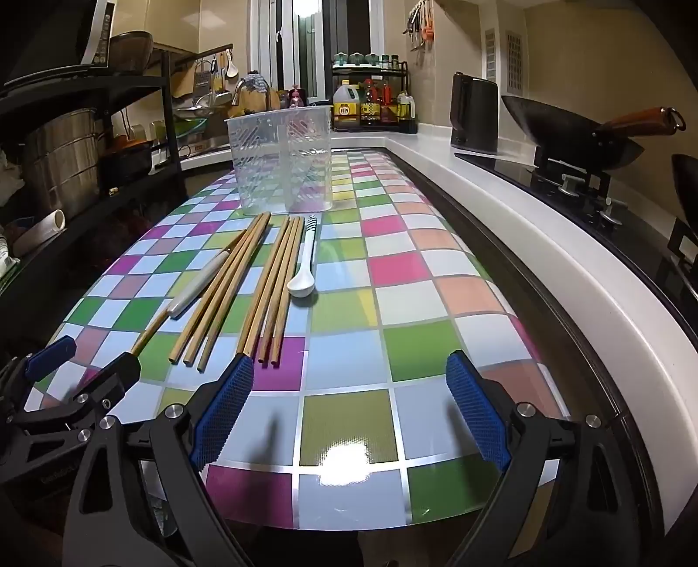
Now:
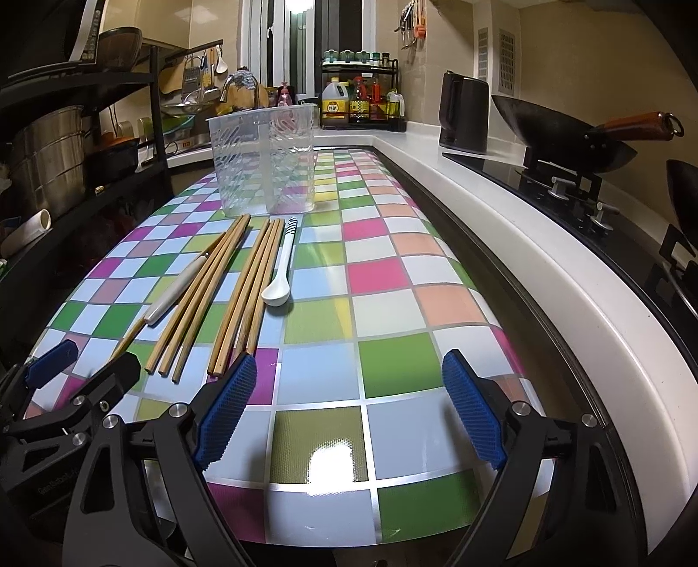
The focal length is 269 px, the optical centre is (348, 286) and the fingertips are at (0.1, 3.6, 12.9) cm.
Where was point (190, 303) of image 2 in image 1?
[214, 296]
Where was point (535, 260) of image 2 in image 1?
[548, 252]
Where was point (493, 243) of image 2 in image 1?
[507, 238]
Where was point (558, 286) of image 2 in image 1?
[570, 276]
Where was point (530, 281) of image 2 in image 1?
[543, 273]
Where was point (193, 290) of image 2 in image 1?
[217, 283]
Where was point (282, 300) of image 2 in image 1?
[307, 291]
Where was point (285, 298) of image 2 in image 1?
[310, 289]
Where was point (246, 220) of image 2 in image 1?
[266, 218]
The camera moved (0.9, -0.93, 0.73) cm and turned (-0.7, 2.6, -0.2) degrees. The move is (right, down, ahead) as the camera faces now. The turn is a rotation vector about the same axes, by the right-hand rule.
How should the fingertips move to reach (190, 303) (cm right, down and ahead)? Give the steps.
In image 1: (214, 296)
Lens distortion: too large to triangulate
Estimated depth: about 19.6 cm
Right of the camera: about -13.1 cm
Down from the camera: about 1.5 cm
Offset = (right, down, depth) - fingertips = (-13.1, 1.5, 19.6) - (0.1, 3.6, 12.9) = (-13.2, -2.1, 6.7) cm
Is that point where the fingertips would close? no
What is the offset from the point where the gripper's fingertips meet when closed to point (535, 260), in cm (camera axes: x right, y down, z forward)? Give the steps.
In image 1: (548, 252)
Lens distortion: too large to triangulate
Estimated depth: about 18.2 cm
Right of the camera: about 15.6 cm
Down from the camera: about -2.1 cm
Offset = (right, down, depth) - fingertips = (15.6, -2.1, 18.2) - (0.1, 3.6, 12.9) = (15.5, -5.7, 5.3) cm
Is that point where the fingertips would close? no
